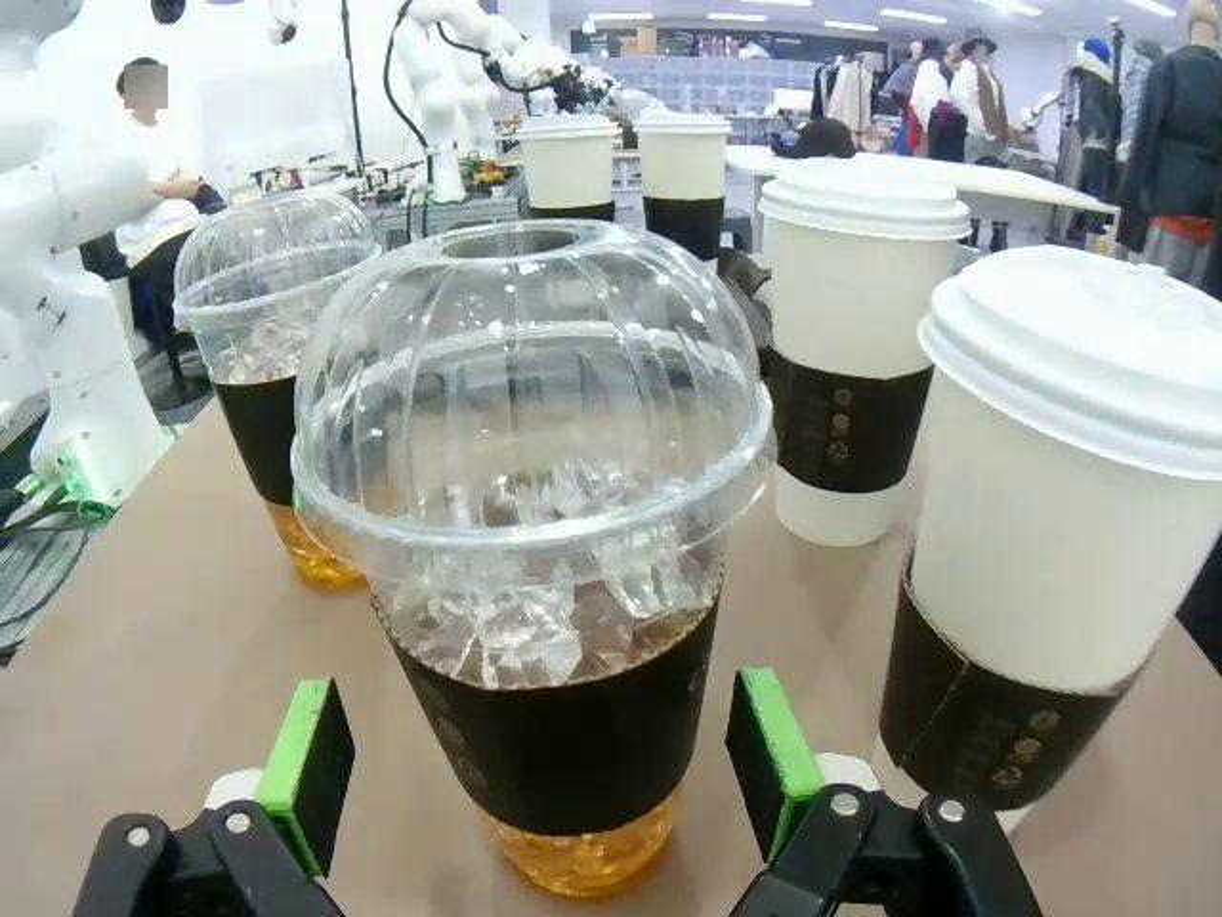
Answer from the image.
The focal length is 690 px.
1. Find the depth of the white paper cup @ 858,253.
23.6 cm
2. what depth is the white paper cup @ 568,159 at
53.5 cm
